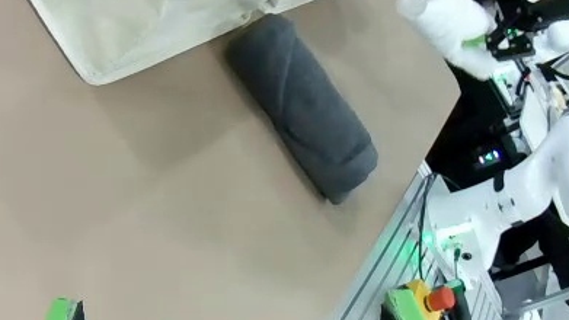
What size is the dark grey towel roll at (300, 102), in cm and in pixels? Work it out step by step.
True size ≈ 20.3 cm
Edge pixels: (249, 29), (358, 183)
Size in pixels = sqrt((358 - 249)^2 + (183 - 29)^2) = 189 px
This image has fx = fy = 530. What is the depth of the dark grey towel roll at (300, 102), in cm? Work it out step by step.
Depth = focal length * true size / size in pixels = 530 * 20.3 / 189 = 56.9 cm
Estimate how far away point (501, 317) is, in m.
1.169
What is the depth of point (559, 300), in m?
1.098
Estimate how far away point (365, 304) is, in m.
0.824
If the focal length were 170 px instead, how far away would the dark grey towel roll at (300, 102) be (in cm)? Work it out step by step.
Depth = focal length * true size / size in pixels = 170 * 20.3 / 189 = 18.3 cm
